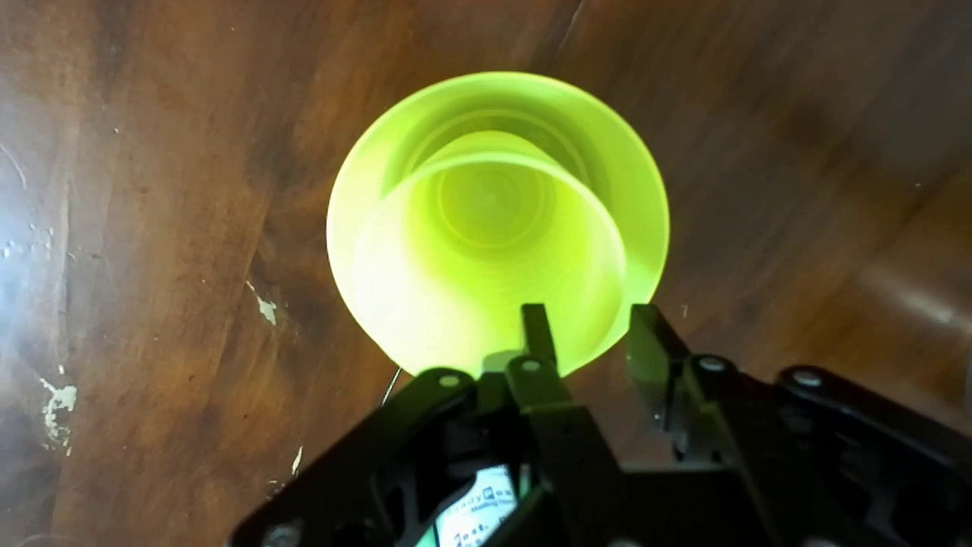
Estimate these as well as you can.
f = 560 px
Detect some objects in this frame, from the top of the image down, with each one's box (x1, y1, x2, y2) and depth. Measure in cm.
yellow-green plastic bowl: [327, 72, 669, 375], 20.1 cm
yellow-green plastic bowl: [353, 131, 625, 376], 22.7 cm

